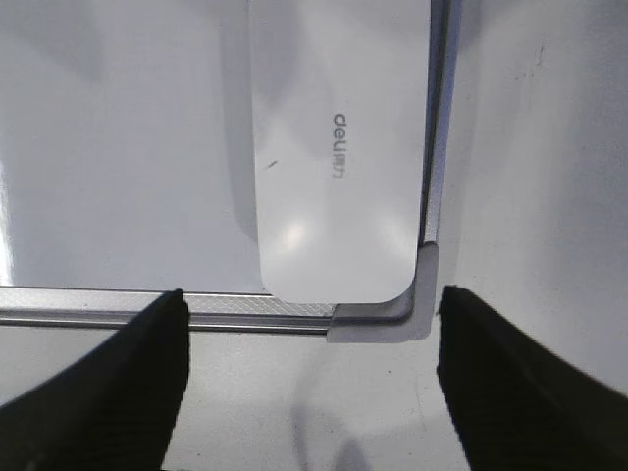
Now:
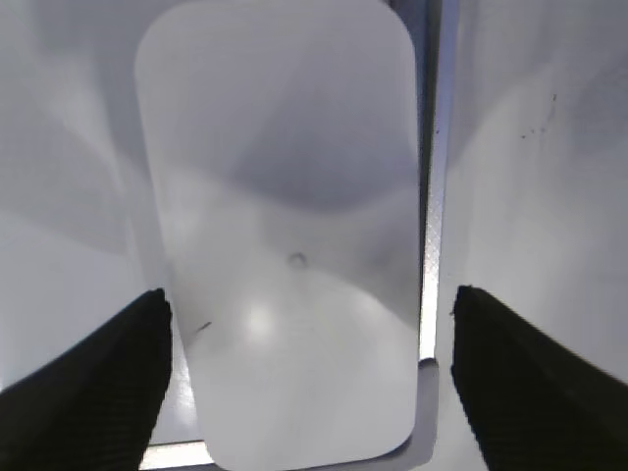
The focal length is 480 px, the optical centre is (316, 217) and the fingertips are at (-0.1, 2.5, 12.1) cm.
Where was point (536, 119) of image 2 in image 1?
[527, 64]
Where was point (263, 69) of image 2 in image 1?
out of view
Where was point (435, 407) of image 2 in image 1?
[434, 281]
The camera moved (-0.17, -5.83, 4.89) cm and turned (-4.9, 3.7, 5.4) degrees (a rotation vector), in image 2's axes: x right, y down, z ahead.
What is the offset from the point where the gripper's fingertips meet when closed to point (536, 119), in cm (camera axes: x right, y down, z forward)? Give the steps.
In image 1: (527, 64)
Lens distortion: small
Corrected for the turn = (527, 64) rotated by (4.9, -3.7, -5.4) degrees = (480, 4)
Parallax in y = 4 − 119 = -115 px
Pixels from centre = 4 − 217 = -213 px
Depth = (focal length × move down − pixels from centre × move ahead) / parallax = (480 × (-5.83) − (-213) × 4.89) / (-115) = (-2798.4 − (-1041.57)) / (-115) = -1756.83 / (-115) = 15.3 cm
Right of the camera = (x − centre x) × depth / focal length = (536 − 316) × 15.3 / 480 = 7.0 cm
Down from the camera = (y − centre y) × depth / focal length = (119 − 217) × 15.3 / 480 = -3.1 cm
From the fingertips = (right, down, depth) − fingertips = (7.0, -3.1, 15.3) − (-0.1, 2.5, 12.1) = (7.1, -5.6, 3.2) cm
Between the fingers? no
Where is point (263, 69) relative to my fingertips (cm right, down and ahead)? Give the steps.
In image 1: out of view, so can't triangulate
Estimated depth ≈ 10.4 cm
Right of the camera = (x − centre x) × depth / focal length = (263 − 316) × 10.4 / 480 = -1.1 cm
Down from the camera = (y − centre y) × depth / focal length = (69 − 217) × 10.4 / 480 = -3.2 cm
From the fingertips = (right, down, depth) − fingertips = (-1.1, -3.2, 10.4) − (-0.1, 2.5, 12.1) = (-1.0, -5.7, -1.7) cm
Between the fingers? no
